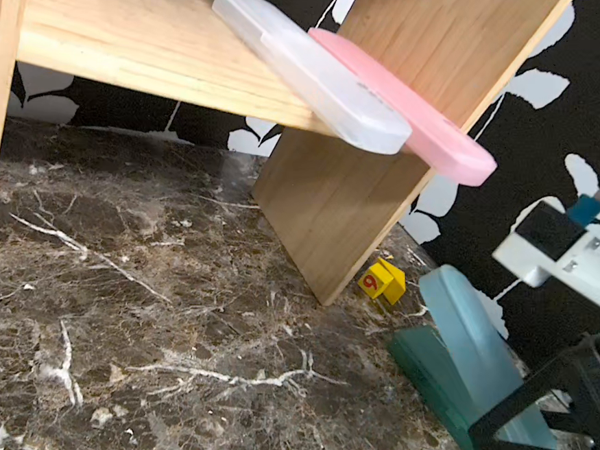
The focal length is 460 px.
What's the distance from my viewpoint to point (349, 27), in inches?
21.6 in
Estimate how far from the lens point (166, 162) is. (in inches)
23.7 in
Estimate depth: point (201, 26). (in inches)
14.2 in
Any idea how far point (111, 22) is from point (349, 27), in inches?
13.5 in
Is point (400, 404) or point (575, 354) the nearer one?
Point (575, 354)
What's the distance from my viewpoint to point (65, 92), in inches?
21.3 in
How far does point (111, 22) lie from the point of view of this shot, in inches?
10.4 in
